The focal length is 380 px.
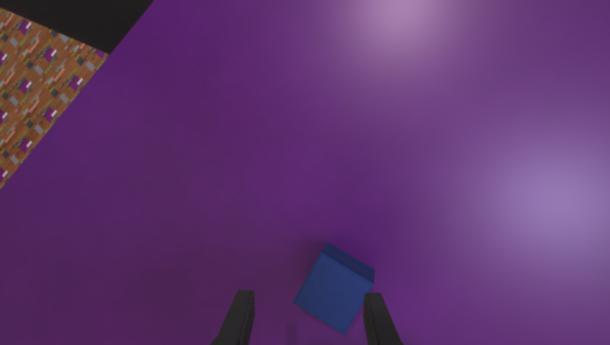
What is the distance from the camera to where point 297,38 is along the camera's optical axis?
0.216 metres

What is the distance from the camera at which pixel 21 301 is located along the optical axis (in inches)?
10.07

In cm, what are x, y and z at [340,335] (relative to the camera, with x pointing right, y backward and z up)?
(2.0, -21.2, -9.2)

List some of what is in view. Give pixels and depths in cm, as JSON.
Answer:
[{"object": "block", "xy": [335, 287], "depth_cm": 18.2}]

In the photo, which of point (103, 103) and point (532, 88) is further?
point (103, 103)

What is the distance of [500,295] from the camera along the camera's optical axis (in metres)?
0.195

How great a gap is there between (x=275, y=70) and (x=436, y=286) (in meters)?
0.150

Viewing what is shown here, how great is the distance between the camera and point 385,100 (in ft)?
0.677

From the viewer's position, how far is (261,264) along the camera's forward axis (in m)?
0.221

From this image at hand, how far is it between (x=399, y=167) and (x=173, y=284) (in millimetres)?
154

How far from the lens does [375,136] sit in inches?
8.17

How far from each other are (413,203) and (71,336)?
0.235m

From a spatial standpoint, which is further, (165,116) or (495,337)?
(165,116)

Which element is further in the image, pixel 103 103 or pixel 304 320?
pixel 103 103

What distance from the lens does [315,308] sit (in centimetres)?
18.4

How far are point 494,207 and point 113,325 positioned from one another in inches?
9.47

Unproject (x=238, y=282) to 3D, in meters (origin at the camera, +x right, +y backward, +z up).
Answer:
(-0.040, -0.224, -0.065)

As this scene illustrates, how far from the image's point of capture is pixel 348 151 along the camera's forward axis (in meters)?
0.211
